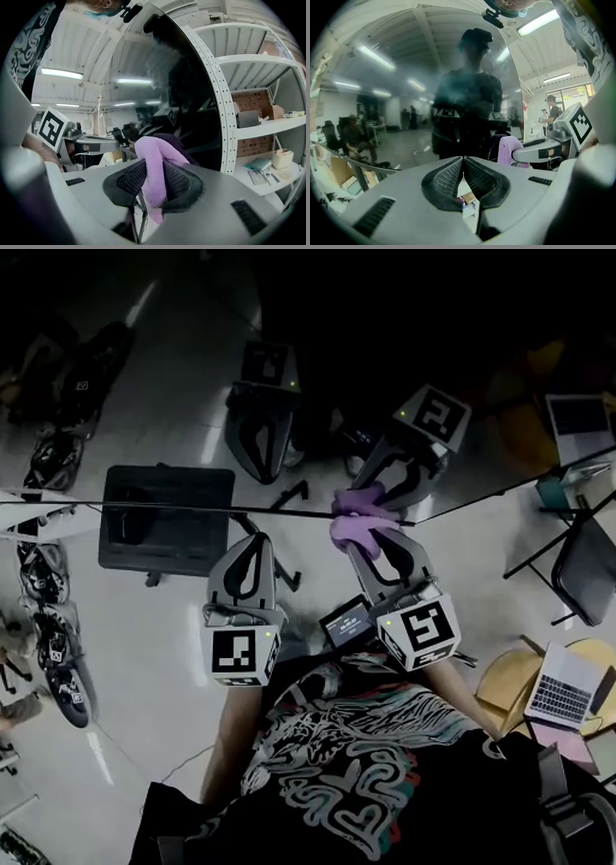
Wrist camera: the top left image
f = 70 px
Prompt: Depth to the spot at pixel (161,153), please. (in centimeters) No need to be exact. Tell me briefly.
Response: From where the picture was taken, the spot at pixel (161,153) is about 10 cm away.

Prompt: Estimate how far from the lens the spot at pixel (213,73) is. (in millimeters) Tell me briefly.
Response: Looking through the camera, the spot at pixel (213,73) is about 311 mm away.

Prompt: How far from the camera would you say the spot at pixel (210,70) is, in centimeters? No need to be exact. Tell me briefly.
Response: The distance between the lens and the spot at pixel (210,70) is 32 cm.

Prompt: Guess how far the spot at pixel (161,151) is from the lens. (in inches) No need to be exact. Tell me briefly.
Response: The spot at pixel (161,151) sits 4 in from the camera.

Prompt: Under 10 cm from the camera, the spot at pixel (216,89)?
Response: nope

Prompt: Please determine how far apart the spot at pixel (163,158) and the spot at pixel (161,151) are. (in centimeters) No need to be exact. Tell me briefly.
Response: Straight-line distance, the spot at pixel (163,158) to the spot at pixel (161,151): 1 cm.

